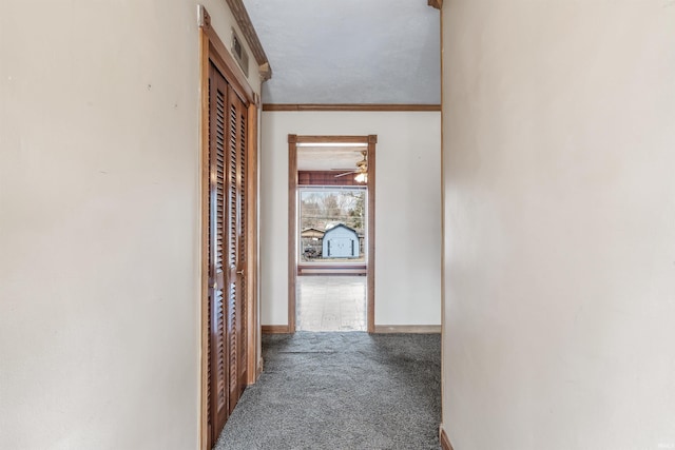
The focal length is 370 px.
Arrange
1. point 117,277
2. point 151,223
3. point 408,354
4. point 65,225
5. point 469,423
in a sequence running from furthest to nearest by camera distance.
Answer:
1. point 408,354
2. point 469,423
3. point 151,223
4. point 117,277
5. point 65,225

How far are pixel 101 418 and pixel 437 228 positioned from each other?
3.75 m

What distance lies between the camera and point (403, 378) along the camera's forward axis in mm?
2961

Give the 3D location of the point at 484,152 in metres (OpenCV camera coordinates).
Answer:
(0.58, -0.29, 1.46)

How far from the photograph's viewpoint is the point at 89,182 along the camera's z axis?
953 mm

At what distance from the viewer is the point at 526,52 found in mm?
1099

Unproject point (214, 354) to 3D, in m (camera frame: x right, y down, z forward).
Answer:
(-0.69, 0.73, 2.08)

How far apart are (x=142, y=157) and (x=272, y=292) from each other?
3142 millimetres

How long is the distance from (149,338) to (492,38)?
1637 mm

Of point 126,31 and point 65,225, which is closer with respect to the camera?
point 65,225

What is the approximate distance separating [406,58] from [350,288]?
197 inches

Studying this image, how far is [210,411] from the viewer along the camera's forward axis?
2012mm

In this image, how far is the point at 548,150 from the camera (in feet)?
3.20

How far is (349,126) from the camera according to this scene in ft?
13.9

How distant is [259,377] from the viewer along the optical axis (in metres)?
2.96

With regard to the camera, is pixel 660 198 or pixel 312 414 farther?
pixel 312 414

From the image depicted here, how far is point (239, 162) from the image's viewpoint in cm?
260

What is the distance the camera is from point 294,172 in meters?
4.20

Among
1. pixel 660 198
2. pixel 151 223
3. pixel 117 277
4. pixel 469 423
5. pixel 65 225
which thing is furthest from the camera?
pixel 469 423

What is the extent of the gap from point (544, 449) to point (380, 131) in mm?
3669

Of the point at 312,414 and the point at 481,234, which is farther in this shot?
the point at 312,414

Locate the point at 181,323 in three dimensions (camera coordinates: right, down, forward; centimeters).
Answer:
(-66, 41, 157)

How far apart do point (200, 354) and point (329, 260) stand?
326 inches
